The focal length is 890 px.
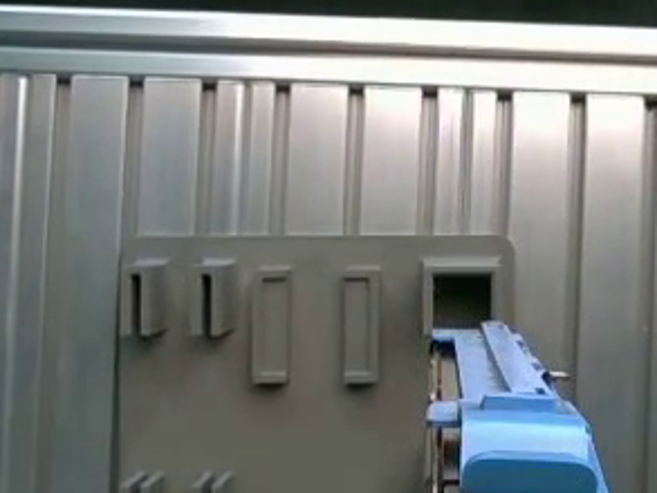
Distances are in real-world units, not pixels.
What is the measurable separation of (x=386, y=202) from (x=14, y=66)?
215 mm

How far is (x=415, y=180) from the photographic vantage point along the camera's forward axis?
47.3 cm

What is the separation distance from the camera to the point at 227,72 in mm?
486

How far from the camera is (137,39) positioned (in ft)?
1.612

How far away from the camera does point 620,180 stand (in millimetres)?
459

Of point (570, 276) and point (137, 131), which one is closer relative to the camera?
point (570, 276)

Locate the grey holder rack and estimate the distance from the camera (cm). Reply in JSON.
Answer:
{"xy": [306, 415], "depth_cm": 47.6}

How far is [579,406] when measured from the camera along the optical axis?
46.4 cm

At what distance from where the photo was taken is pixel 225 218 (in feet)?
1.598

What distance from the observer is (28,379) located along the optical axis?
1.653 ft

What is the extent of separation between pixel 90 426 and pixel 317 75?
0.733ft

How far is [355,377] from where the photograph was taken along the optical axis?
46.4 cm

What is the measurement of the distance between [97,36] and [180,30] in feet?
0.149

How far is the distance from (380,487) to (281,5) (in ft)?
3.183

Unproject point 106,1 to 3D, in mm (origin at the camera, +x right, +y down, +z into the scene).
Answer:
(-326, -365, 1349)

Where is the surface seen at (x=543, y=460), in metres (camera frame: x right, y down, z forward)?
(0.027, 0.027, 0.110)

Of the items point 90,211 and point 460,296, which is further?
point 90,211
